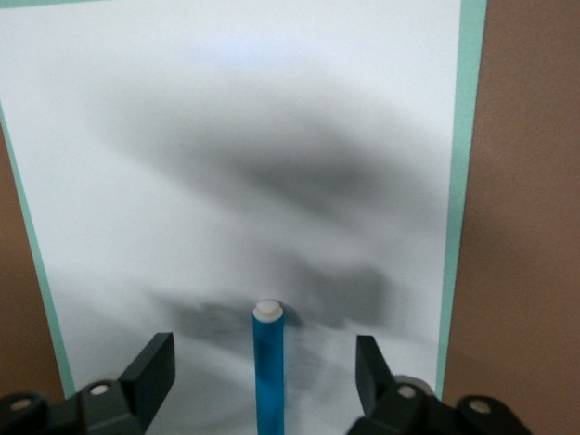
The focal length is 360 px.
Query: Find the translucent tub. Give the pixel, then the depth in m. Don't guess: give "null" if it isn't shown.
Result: null
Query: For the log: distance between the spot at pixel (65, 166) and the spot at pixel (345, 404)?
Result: 0.196 m
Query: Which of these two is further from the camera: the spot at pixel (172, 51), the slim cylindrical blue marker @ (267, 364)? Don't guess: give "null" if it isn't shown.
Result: the slim cylindrical blue marker @ (267, 364)
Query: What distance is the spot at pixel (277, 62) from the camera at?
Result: 0.158 m
